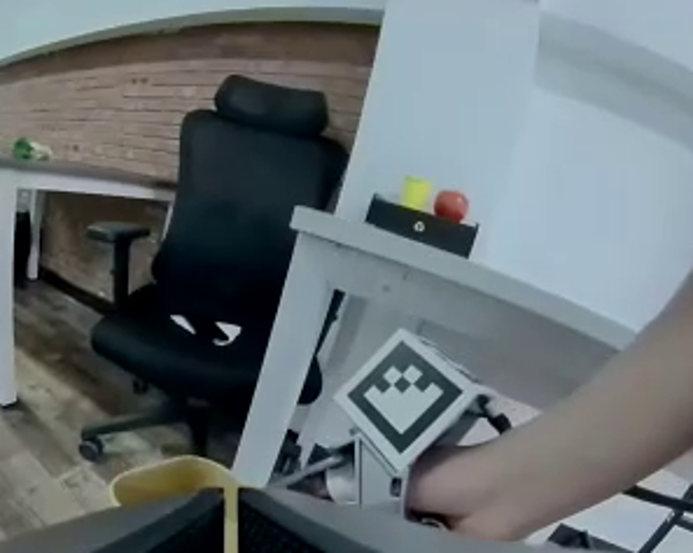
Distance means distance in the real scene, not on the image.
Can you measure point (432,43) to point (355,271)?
Looks like 83 cm.
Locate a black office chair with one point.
(213,283)
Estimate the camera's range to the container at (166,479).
Somewhere near 23 cm.
